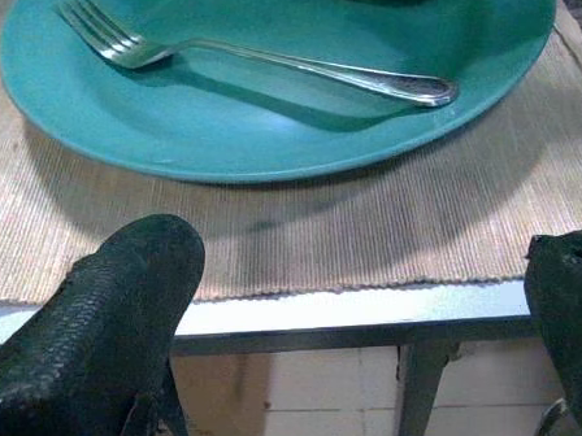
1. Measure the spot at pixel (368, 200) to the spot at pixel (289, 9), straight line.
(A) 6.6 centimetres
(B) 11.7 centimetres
B
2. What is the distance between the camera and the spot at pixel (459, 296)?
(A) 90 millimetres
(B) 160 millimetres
B
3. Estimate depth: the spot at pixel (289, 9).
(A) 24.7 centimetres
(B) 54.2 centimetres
A
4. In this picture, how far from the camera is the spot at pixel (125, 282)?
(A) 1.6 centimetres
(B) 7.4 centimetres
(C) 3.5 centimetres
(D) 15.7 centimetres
B
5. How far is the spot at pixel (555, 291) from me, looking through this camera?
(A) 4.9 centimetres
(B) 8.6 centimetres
B
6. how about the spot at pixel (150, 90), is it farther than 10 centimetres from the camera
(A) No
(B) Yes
B
